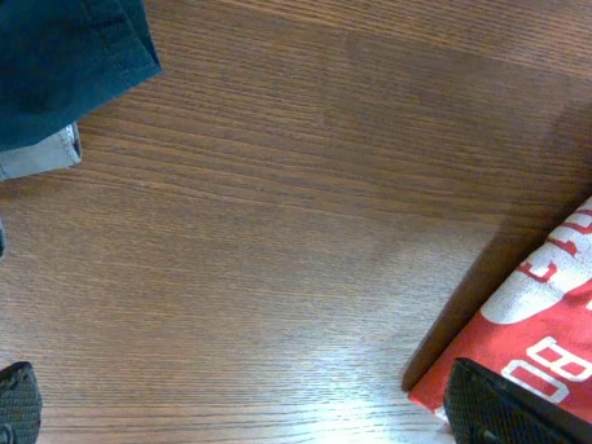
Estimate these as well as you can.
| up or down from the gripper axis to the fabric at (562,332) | down |
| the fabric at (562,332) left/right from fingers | right 8 inches |
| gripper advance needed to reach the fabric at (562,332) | 6 inches |
